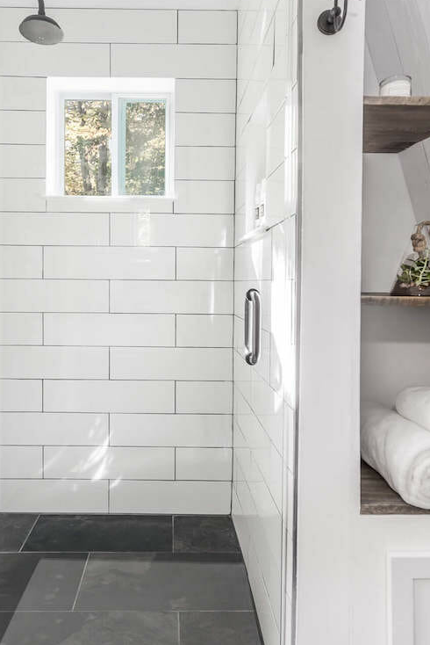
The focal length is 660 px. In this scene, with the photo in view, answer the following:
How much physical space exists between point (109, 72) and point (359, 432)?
1.03 m

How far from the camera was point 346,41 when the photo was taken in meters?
1.41

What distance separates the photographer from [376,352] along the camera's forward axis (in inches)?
76.5

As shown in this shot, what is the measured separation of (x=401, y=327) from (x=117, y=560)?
1.00 meters

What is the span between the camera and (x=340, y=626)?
1.57 metres

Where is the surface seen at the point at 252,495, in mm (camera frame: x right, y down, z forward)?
(90, 423, 1724)

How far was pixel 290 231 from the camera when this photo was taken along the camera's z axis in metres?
1.51

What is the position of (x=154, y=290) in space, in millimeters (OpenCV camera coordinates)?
(-151, -85, 1629)

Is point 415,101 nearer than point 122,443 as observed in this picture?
Yes

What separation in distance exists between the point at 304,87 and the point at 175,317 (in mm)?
633

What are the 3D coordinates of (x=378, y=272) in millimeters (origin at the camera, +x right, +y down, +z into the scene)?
(479, -154, 1957)

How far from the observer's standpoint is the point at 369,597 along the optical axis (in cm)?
157

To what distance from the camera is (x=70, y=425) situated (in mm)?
1637

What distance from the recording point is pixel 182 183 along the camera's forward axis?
159 cm

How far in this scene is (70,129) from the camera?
5.01ft

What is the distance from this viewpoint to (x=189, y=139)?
1.57 metres

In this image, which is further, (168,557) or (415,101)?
(168,557)

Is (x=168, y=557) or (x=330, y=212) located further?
(x=168, y=557)

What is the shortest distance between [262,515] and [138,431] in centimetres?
37

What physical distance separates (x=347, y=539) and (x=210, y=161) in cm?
93

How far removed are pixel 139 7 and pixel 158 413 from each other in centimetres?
100
